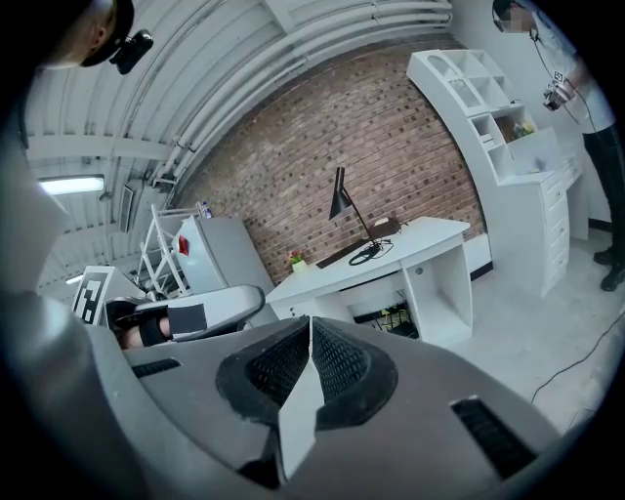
Q1. Pixel (413, 206) and pixel (291, 312): which of them is farther from the lens?
A1. pixel (413, 206)

Q2. the depth at pixel (225, 342)? No need to be exact. Write numbers in words.
A2. six centimetres

Q3. I'd like the distance from the camera to pixel (366, 341). No need to be exact. Write numbers in words.
A3. seven centimetres

Q4. Checking: how far is pixel (291, 312) from pixel (427, 193)? No need to be exact. Write numbers in words.
A4. one hundred thirty-two centimetres

Q5. distance from camera to pixel (182, 237)? No need to be exact. Write numbers in words.
A5. ninety-six centimetres

Q6. Give me the direct distance from pixel (413, 206) to pixel (365, 202). No need to be exact. Write numbers in words.
A6. thirty-nine centimetres

Q7. How far would I have to move to get from pixel (366, 341) to pixel (182, 237) in a straight line? No need to be exact. Write numbers in words.
A7. one hundred forty-two centimetres

Q8. Depth of pixel (365, 202) from the viewer? No need to be exact. Write numbers in words.
A8. one hundred eleven centimetres

